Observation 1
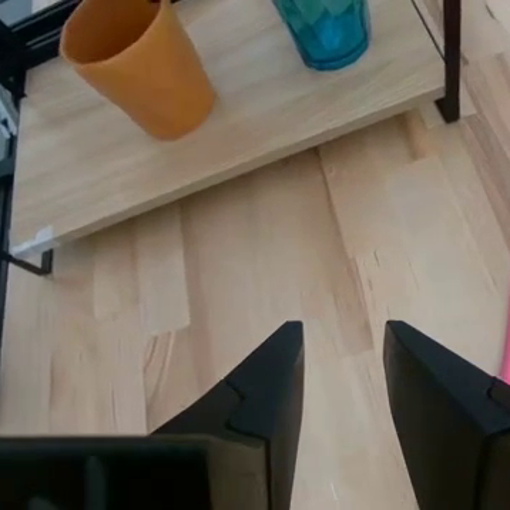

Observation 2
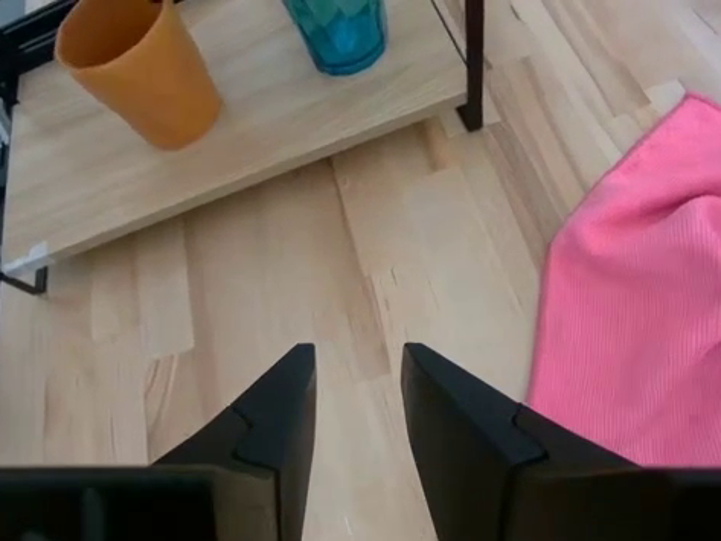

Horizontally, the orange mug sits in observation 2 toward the left.
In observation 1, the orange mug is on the left.
